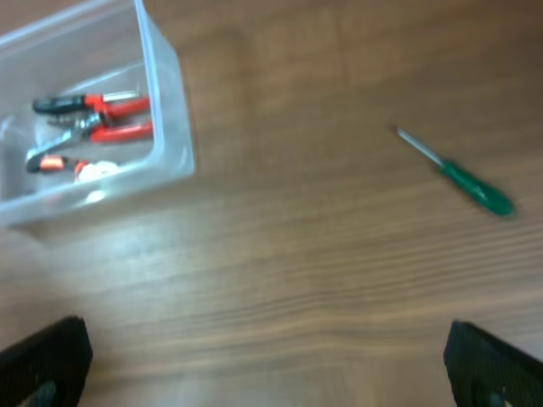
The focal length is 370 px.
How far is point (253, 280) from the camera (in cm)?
38.6
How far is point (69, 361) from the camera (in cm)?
8.6
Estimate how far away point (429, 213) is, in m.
0.352
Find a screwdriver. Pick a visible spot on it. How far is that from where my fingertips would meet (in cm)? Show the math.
Where the fingertips would meet: at (266, 337), depth ≈ 9.5 cm
Screwdriver: at (485, 193), depth ≈ 33.5 cm
Forward = object depth − fingertip depth = 33.5 − 9.5 = 24.0 cm
Right of the fingertips ≈ 20.1 cm
Down from the fingertips ≈ -4.3 cm
Straight-line distance = √(forward² + right² + down²) = √(24.0² + 20.1² + (-4.3)²) = 31.6 cm
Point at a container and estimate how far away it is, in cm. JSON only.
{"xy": [95, 50], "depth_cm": 42.9}
